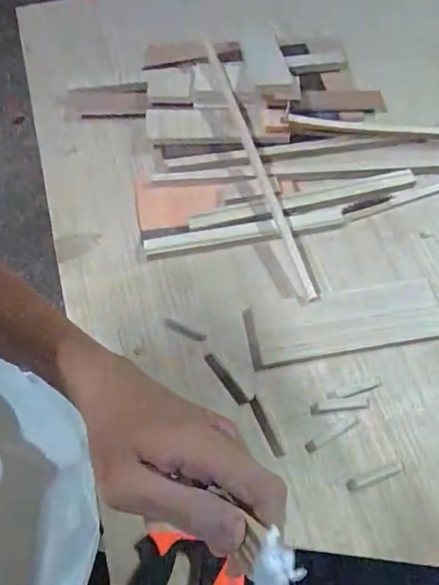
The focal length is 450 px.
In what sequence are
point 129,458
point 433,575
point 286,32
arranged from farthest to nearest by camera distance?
point 286,32 > point 433,575 > point 129,458

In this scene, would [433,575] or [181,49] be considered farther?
[181,49]

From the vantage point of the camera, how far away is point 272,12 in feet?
3.427

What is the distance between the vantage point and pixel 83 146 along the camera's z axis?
865 mm

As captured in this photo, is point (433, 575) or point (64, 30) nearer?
point (433, 575)

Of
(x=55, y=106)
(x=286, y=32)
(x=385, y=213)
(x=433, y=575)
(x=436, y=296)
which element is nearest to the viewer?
(x=433, y=575)

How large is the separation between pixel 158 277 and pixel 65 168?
293 mm

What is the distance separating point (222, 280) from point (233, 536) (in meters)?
0.537

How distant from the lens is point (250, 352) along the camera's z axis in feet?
2.168

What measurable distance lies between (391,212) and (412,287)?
0.504 feet

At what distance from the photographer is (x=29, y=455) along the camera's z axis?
0.345 meters

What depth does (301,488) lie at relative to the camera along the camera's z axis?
573 millimetres

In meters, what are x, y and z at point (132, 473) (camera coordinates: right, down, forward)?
(-0.042, 0.089, 0.218)

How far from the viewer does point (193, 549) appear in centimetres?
54.1

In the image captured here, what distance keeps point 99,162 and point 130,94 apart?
0.499 ft

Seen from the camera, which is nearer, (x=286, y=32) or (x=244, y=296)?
(x=244, y=296)

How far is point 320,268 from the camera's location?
28.27 inches

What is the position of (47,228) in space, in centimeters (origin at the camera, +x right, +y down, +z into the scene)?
(-29.4, -10.9, 79.9)

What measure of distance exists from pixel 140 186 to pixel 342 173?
0.362 m

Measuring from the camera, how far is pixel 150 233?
2.532ft

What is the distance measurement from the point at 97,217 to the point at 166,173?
146 mm

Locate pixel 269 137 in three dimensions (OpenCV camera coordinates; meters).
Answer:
(0.096, -0.286, 0.850)

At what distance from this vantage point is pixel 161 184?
0.813m
